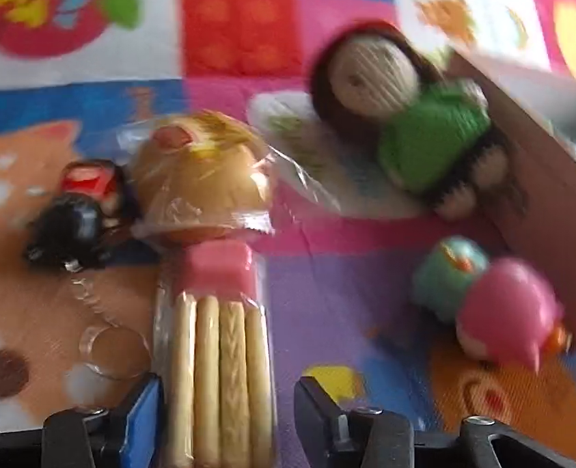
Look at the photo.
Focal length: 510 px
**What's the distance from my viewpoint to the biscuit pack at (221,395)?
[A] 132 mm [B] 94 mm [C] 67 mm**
A

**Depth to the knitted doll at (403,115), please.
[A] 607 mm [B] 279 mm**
B

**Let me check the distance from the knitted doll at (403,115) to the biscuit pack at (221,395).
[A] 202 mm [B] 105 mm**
A

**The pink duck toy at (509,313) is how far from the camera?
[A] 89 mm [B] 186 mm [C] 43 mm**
B

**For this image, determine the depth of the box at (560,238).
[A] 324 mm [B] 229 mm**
B

